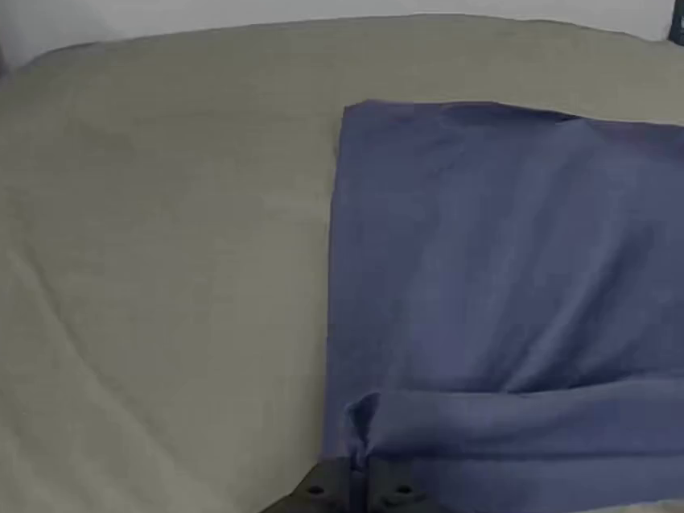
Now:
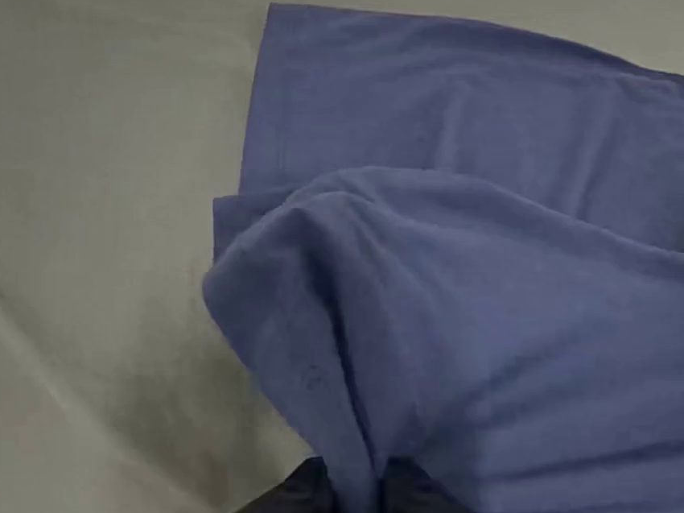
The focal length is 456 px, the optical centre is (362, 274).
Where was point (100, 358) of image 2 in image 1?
[200, 431]
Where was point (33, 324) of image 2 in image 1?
[144, 404]
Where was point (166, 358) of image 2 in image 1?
[252, 431]
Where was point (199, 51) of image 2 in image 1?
[269, 191]
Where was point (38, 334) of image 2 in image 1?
[148, 412]
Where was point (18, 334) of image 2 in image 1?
[131, 411]
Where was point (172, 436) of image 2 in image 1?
[256, 489]
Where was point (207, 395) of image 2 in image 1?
[284, 458]
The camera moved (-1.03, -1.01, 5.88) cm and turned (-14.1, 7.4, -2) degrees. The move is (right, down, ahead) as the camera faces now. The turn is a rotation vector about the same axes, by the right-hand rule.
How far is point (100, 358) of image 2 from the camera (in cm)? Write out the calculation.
Same point in image 1: (200, 431)
Lens distortion: too large to triangulate
Depth ≈ 16.3 cm
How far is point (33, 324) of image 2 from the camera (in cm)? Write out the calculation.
Same point in image 1: (144, 404)
Lens distortion: too large to triangulate
Depth ≈ 16.5 cm
